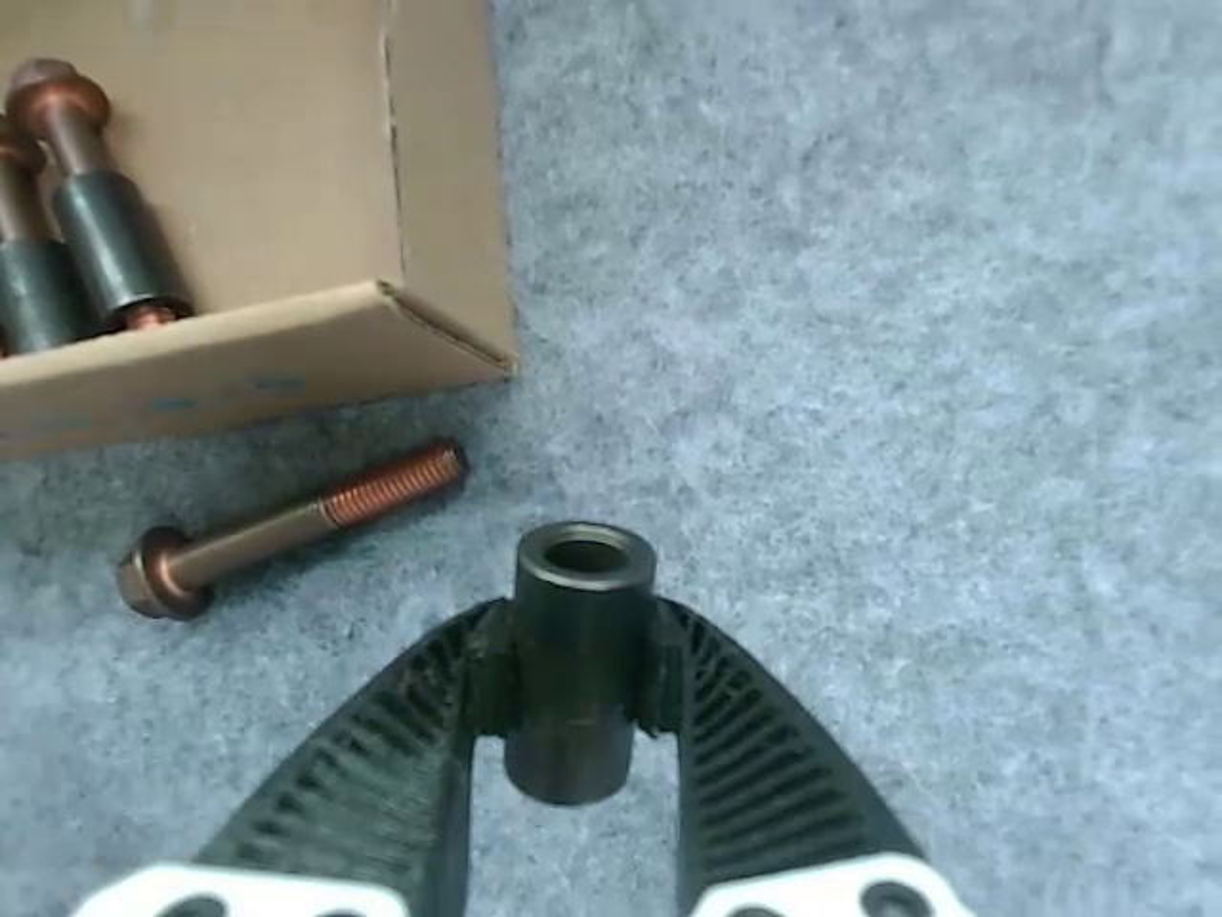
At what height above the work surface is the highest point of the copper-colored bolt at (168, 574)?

It reaches 1.6 cm.

